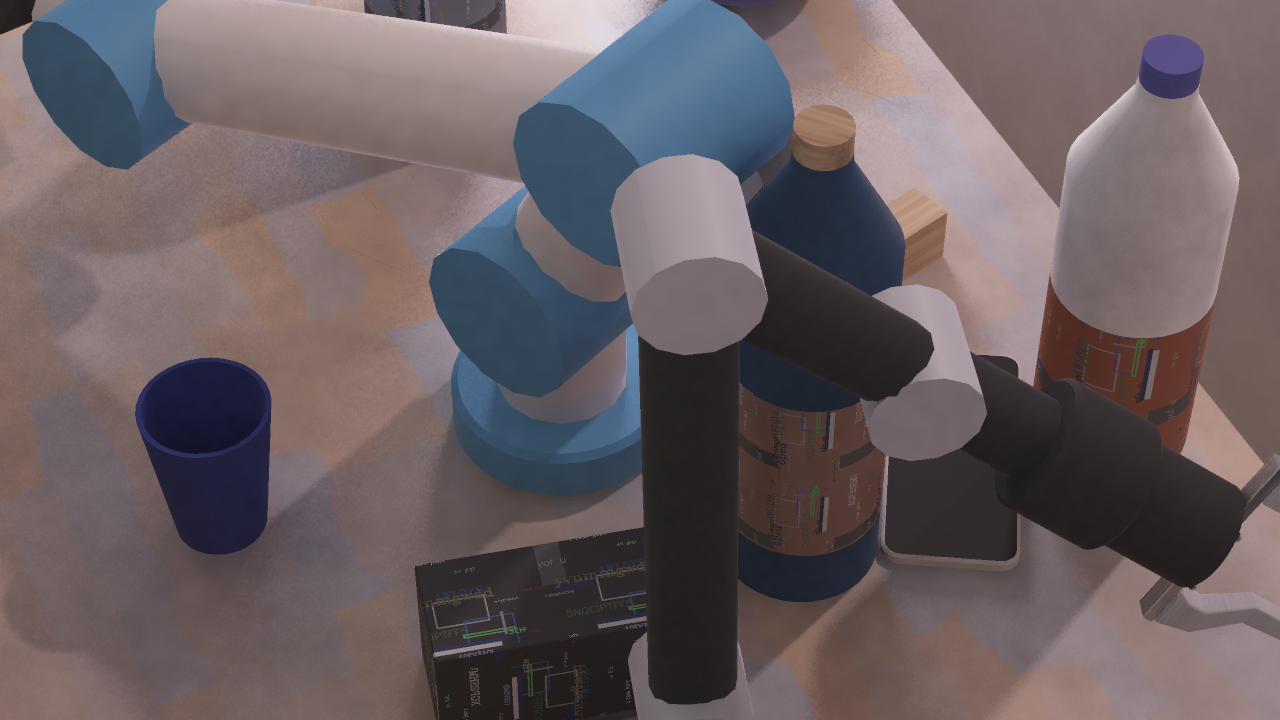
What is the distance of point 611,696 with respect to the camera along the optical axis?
4.911ft

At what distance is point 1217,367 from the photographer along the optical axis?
7.218 feet

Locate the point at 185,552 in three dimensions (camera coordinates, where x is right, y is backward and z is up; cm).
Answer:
(-25.3, -159.2, -10.7)

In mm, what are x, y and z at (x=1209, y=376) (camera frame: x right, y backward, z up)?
(441, -2217, -13)

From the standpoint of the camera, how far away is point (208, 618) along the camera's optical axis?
1561 millimetres

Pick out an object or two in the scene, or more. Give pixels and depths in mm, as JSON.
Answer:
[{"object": "cup", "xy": [208, 421], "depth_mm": 1590}]

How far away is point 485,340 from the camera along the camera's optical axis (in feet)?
5.135

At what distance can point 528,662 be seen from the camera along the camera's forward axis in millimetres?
1460

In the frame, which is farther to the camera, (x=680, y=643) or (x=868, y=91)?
(x=868, y=91)

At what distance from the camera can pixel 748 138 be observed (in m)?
1.424

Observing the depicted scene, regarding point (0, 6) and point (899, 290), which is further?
point (0, 6)

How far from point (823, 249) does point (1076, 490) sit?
6.75 inches

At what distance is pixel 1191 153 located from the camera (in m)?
1.424

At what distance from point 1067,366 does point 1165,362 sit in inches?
2.09

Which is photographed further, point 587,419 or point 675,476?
point 587,419

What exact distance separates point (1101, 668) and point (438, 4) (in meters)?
0.565

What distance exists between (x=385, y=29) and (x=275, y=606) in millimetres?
321

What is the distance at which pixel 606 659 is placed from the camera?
147.3 cm
